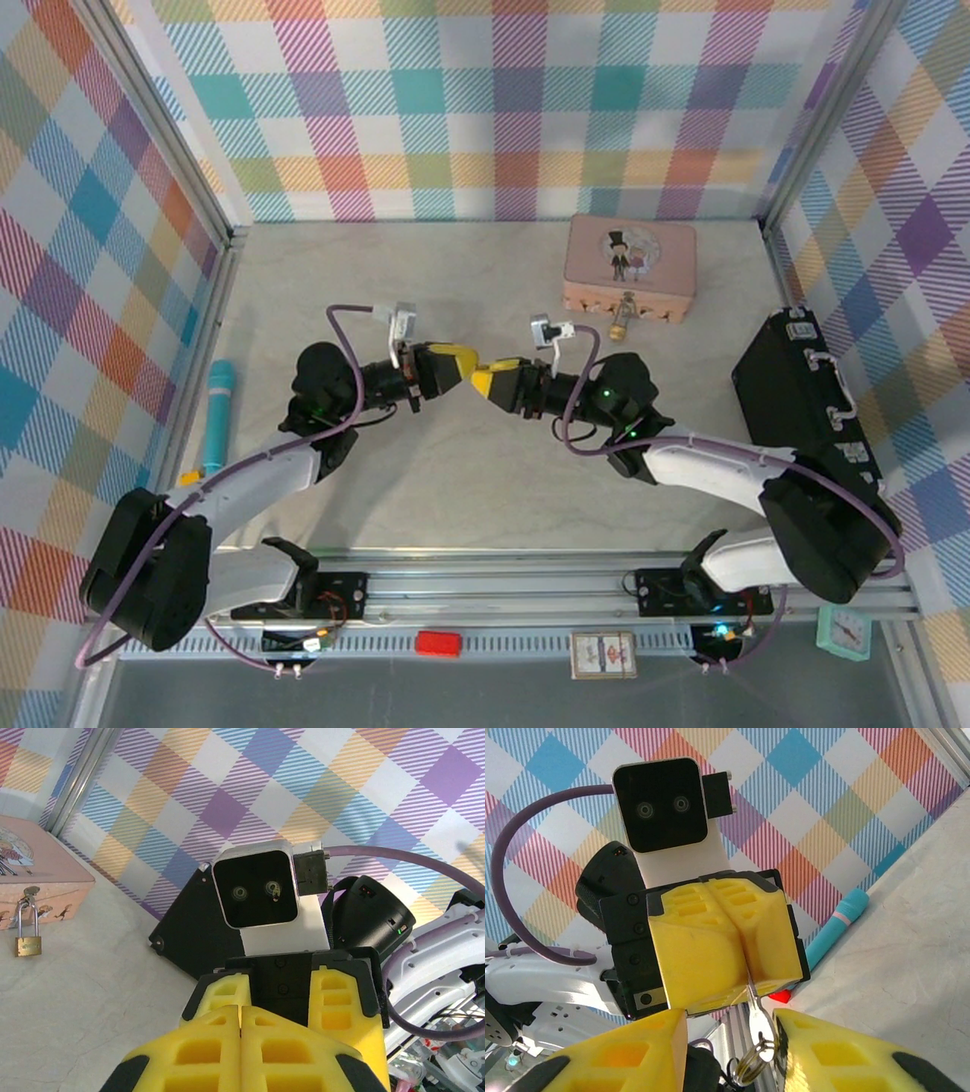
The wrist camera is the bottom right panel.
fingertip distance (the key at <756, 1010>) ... 1.2 cm
